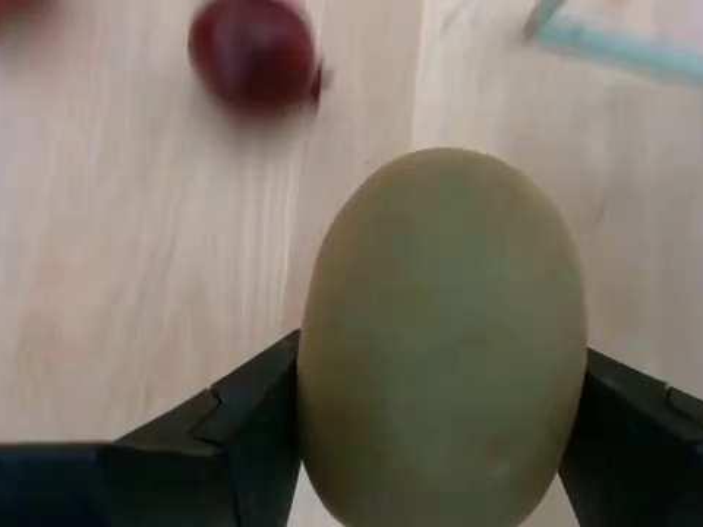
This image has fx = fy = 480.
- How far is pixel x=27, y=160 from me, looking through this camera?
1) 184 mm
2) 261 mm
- 1) 184 mm
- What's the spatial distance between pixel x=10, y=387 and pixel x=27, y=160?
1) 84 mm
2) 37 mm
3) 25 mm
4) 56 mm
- 1) 84 mm
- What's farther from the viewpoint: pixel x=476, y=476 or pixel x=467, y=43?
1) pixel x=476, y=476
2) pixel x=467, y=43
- 2) pixel x=467, y=43
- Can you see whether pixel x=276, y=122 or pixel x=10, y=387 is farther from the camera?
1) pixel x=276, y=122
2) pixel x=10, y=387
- 1) pixel x=276, y=122
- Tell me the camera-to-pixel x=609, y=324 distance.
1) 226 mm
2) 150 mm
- 1) 226 mm
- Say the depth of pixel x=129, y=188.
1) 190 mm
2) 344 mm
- 1) 190 mm
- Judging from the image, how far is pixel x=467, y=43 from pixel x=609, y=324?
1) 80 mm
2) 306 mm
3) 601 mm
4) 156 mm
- 4) 156 mm
